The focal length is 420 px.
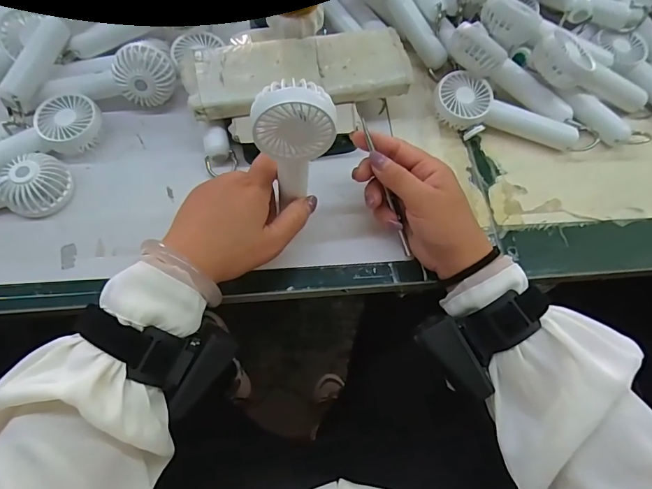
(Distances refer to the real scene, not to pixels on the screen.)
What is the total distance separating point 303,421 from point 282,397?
56 mm

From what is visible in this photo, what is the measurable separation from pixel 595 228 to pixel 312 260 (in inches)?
10.71

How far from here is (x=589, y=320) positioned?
12.97 inches

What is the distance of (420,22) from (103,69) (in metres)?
0.33

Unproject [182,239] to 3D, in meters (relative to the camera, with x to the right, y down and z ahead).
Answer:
(-0.102, -0.004, 0.294)

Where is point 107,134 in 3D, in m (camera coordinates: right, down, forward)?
(-0.220, -0.111, 0.413)

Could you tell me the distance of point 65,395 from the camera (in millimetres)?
225

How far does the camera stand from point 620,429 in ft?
0.91

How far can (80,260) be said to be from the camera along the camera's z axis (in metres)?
0.36

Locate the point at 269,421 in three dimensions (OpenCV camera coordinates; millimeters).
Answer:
(-88, 274, 641)

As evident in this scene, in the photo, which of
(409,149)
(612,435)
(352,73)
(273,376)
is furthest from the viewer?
(273,376)

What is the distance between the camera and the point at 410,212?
1.097 ft

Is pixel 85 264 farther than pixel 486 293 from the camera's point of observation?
Yes

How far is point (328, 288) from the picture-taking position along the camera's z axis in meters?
0.37

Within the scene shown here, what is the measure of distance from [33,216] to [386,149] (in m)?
0.32

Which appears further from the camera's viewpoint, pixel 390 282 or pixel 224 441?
pixel 224 441

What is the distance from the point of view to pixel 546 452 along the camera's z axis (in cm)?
29.6

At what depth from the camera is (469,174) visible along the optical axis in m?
0.42

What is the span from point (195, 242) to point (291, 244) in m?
0.10

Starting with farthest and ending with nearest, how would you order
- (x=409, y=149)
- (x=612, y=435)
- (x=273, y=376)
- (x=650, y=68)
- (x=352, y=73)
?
1. (x=273, y=376)
2. (x=650, y=68)
3. (x=352, y=73)
4. (x=409, y=149)
5. (x=612, y=435)

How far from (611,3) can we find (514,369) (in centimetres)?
42.3

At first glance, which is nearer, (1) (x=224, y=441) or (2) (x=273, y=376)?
(1) (x=224, y=441)

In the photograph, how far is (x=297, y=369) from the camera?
1.03m
